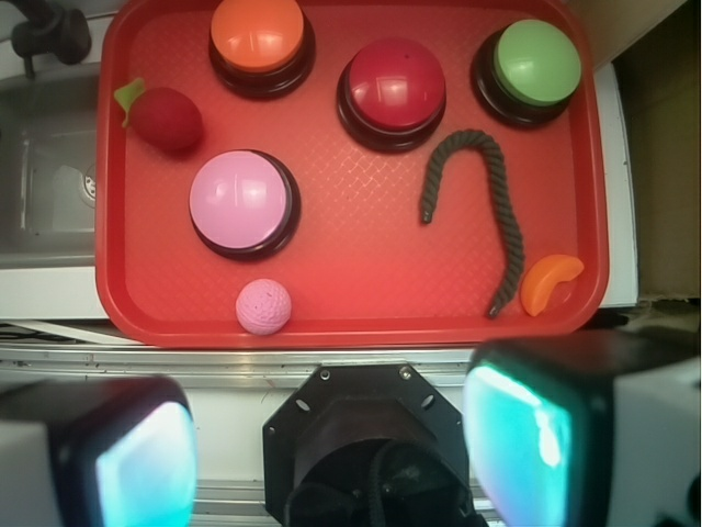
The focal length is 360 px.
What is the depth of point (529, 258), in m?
0.30
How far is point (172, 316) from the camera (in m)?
0.29
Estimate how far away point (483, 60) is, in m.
0.28
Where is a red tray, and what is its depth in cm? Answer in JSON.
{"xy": [330, 318], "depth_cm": 29.3}
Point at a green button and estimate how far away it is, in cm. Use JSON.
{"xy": [536, 62], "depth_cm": 26.7}
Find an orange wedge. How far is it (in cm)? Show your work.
Pixel: (548, 281)
Edges: (521, 305), (570, 256)
Apparent size = √((570 - 521)² + (305 - 256)²) = 69 px
Physical size ≈ 5.8 cm
Distance = focal length · physical size / apparent size = 360 · 5.8 / 69 = 30.3 cm
